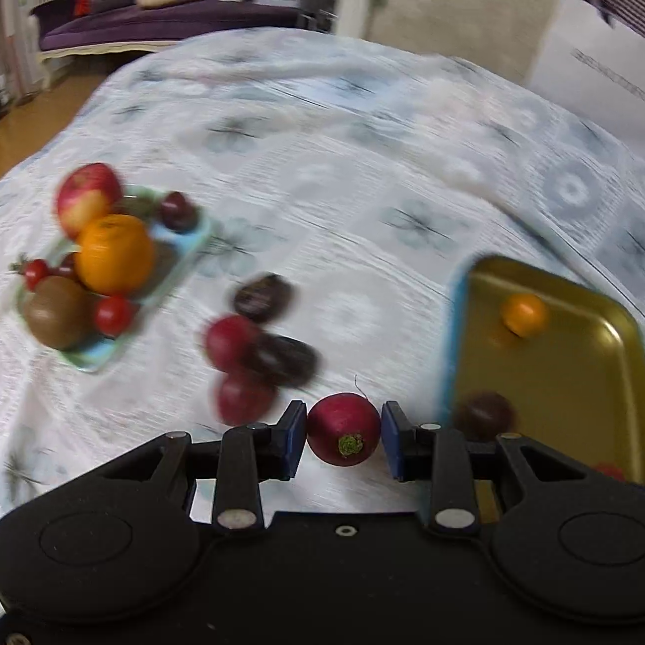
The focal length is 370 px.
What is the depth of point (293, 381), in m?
0.24
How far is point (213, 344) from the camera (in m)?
0.24
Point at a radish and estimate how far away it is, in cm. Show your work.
Location: (342, 429)
Edges: (343, 392), (343, 467)
Apparent size = 467 - 392 = 75 px
Real size ≈ 3.1 cm
Depth = focal length * real size / apparent size = 370 * 3.1 / 75 = 15.3 cm
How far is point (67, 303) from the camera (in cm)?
22.6
